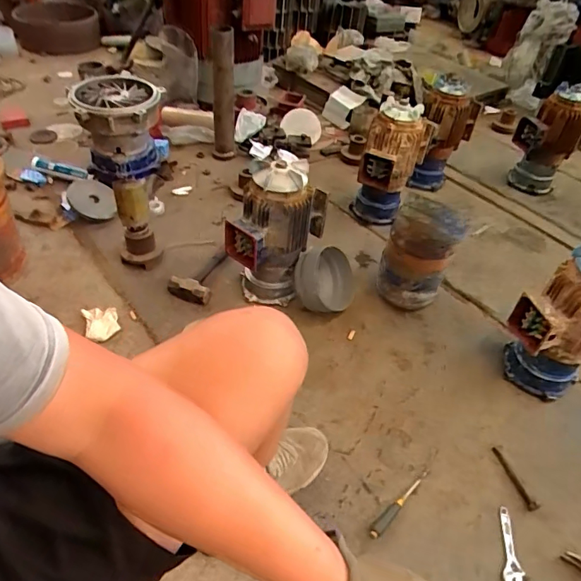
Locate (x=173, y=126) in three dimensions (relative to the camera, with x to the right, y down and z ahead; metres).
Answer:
(-0.510, -0.714, 2.110)

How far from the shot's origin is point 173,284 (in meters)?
1.360

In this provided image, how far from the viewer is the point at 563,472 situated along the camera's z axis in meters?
1.057

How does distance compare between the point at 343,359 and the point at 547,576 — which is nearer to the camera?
the point at 547,576

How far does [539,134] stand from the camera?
1747 millimetres

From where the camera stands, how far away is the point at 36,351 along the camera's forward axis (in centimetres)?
33.2

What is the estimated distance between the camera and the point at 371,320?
4.419ft

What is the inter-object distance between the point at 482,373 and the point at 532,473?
278mm

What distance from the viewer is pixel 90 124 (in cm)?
110.9

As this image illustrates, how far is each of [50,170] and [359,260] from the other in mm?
1158

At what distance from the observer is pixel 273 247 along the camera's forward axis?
124.5 cm

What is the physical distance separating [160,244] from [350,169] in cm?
82.7

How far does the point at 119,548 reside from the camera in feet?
1.445

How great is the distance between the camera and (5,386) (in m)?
0.317

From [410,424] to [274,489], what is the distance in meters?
0.757

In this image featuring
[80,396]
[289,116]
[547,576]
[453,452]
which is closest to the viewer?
[80,396]

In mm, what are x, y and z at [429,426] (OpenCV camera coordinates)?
(319, 312, 1111)

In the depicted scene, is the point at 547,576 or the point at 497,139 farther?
the point at 497,139

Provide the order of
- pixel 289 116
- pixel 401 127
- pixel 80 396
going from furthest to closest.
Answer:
pixel 289 116 > pixel 401 127 > pixel 80 396

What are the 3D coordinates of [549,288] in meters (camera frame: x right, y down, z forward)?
(0.570, -0.003, 1.066)

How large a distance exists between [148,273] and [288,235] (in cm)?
51.5

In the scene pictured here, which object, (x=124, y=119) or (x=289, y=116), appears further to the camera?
(x=289, y=116)

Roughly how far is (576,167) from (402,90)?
842mm
